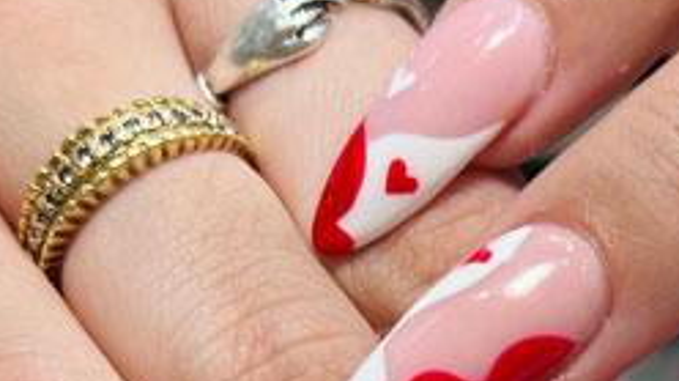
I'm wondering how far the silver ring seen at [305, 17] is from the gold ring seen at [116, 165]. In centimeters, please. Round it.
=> 2
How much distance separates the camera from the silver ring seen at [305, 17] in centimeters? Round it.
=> 20
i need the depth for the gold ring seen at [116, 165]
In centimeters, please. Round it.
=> 20
